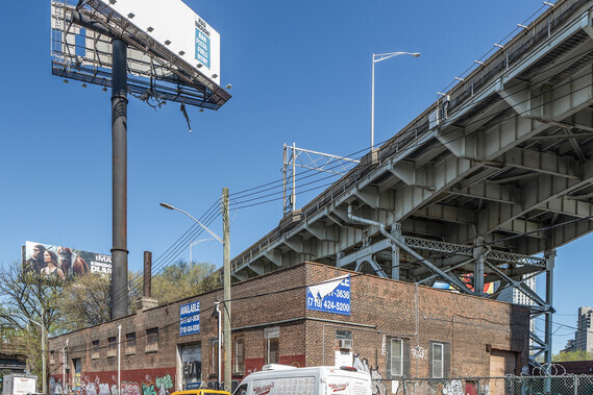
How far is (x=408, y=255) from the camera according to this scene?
38460mm

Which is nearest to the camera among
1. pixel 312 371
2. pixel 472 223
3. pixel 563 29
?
pixel 312 371

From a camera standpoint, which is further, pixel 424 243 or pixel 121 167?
pixel 121 167

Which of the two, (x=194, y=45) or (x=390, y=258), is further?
(x=194, y=45)

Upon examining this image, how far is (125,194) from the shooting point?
49550mm

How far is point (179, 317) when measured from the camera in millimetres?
33899

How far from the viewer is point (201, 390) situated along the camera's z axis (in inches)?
878

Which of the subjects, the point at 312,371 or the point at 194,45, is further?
the point at 194,45

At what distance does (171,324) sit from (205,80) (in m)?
29.5

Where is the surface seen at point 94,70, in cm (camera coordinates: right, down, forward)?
(-1818, -1143, 5574)

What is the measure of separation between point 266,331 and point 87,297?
43108mm

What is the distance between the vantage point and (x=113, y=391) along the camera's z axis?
42.7 metres

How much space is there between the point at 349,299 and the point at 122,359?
21.8 meters

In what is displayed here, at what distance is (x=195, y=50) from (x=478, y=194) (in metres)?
33.7

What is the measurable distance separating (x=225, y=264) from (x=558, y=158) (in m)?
15.0

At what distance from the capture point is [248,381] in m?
19.1

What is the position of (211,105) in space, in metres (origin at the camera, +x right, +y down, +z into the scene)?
(-8.32, -8.87, 60.83)

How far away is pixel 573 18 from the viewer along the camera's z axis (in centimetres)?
2044

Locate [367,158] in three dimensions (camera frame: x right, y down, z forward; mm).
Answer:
(3672, -2006, 33428)

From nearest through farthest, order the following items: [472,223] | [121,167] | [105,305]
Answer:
1. [472,223]
2. [121,167]
3. [105,305]

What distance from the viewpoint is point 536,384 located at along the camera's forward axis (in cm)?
3138

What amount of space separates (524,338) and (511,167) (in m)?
10.3

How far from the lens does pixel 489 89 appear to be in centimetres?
2411
